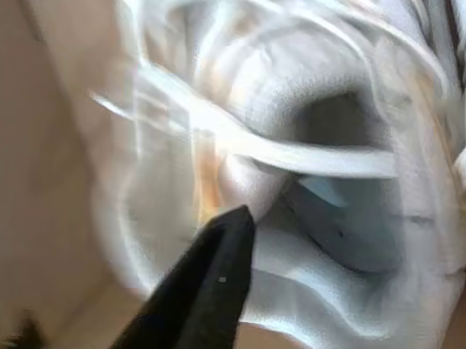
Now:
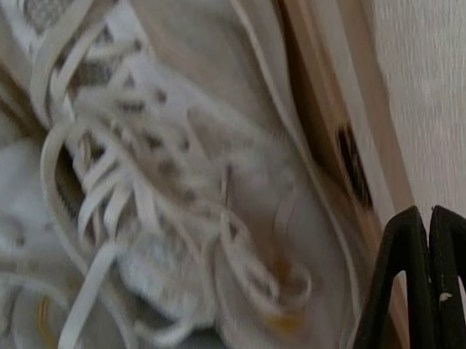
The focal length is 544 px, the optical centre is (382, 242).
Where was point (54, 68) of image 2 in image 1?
out of view
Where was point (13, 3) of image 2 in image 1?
out of view
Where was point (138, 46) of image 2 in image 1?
out of view
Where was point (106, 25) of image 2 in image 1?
out of view
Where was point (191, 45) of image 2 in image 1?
out of view
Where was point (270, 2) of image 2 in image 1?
out of view
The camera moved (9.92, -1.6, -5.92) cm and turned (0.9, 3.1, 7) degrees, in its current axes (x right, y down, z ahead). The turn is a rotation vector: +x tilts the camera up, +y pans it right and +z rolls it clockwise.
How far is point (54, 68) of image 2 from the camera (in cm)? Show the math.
Same point in image 1: out of view, so can't triangulate
Depth by eye ≈ 21.0 cm
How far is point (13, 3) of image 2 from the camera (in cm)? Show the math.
Same point in image 1: out of view, so can't triangulate
Depth by eye ≈ 20.9 cm
